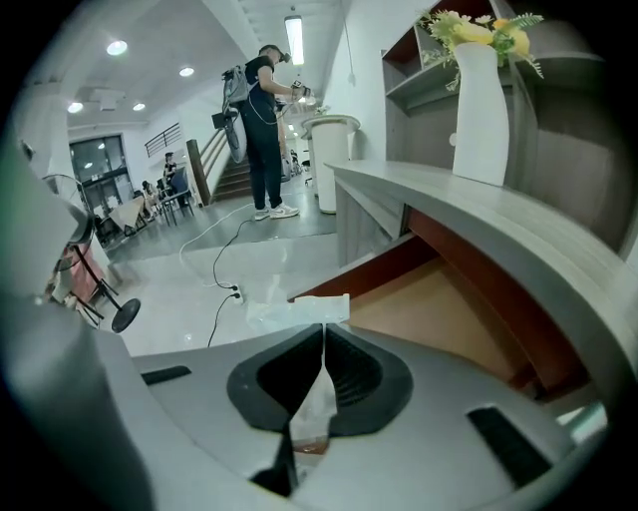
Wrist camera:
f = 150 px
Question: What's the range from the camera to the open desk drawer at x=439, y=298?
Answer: 14.3 cm

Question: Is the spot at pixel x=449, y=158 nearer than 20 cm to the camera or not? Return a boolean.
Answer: False

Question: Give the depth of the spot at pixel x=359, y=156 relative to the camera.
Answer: 134.1 cm

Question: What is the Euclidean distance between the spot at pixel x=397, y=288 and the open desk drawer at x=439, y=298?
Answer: 5.5 cm

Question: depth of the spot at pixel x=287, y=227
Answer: 112.7 cm

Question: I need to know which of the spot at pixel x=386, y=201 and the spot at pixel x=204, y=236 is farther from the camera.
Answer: The spot at pixel x=204, y=236

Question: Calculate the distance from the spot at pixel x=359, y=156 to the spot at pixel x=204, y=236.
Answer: 167.8 cm

